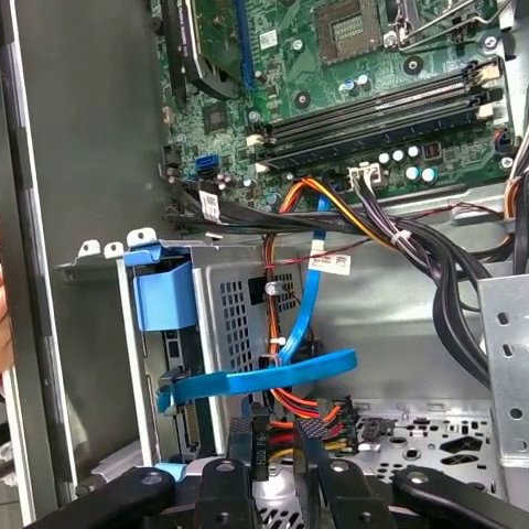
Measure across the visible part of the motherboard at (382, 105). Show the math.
Real size: about 25.0 cm
Endpoints: (163, 105), (507, 105)
Size in the image = 507 - 163 = 344 px
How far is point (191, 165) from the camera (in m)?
0.356
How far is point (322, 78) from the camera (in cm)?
30.4
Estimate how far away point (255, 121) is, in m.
0.327
